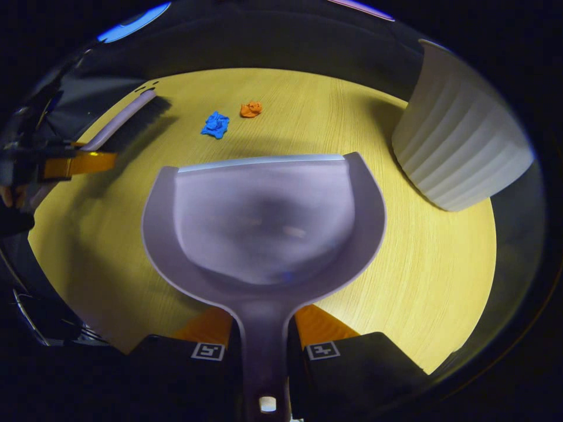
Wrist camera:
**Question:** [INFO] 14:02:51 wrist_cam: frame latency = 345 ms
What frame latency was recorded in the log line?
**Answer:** The recorded frame latency was 345 ms.

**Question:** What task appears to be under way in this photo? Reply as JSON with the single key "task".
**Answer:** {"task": "sweeping up crumpled scraps from a table"}

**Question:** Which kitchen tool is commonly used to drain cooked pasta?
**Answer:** A colander

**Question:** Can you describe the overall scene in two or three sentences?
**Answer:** A gripper holds a pale purple dustpan over a round, light wood-coloured table. Beyond it lie a blue and an orange crumpled scrap, with a ribbed whitish container on the right. On the left, another gripper with orange fingertips is near a long, pale purple object, and the surroundings are dark.

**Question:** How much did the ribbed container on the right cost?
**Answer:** The photo doesn't show its price, so I can't tell.

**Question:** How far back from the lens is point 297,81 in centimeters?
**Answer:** Approximately 32.9 centimetres

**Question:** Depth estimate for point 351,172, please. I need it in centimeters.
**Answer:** Approximately 17.2 centimetres

